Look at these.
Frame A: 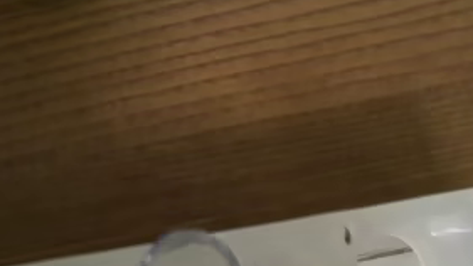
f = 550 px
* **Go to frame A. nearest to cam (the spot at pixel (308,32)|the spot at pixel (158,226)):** spot at pixel (158,226)
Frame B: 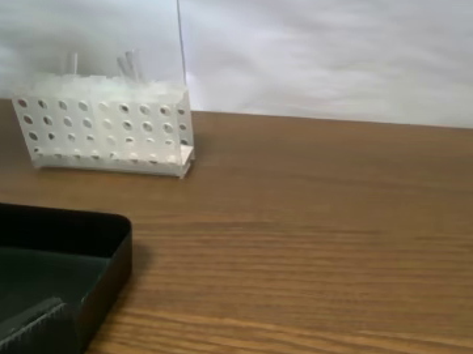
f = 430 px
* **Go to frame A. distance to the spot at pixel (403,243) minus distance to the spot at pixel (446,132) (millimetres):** -118
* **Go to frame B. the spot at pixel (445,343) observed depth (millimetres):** 282
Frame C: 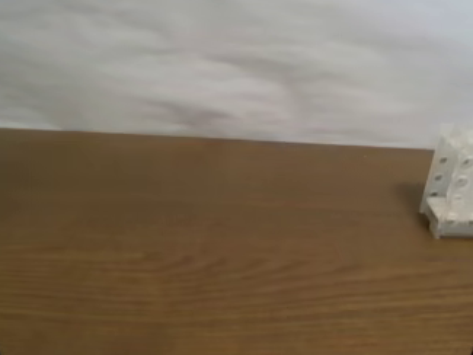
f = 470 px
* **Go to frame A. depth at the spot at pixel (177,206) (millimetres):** 213
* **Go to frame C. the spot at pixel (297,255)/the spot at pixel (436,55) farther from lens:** spot at pixel (436,55)
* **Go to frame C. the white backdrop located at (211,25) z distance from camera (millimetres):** 584
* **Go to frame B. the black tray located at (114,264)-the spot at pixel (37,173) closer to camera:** black tray located at (114,264)
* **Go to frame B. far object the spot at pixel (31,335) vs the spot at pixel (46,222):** spot at pixel (46,222)
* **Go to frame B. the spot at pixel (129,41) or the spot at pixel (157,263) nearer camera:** spot at pixel (157,263)
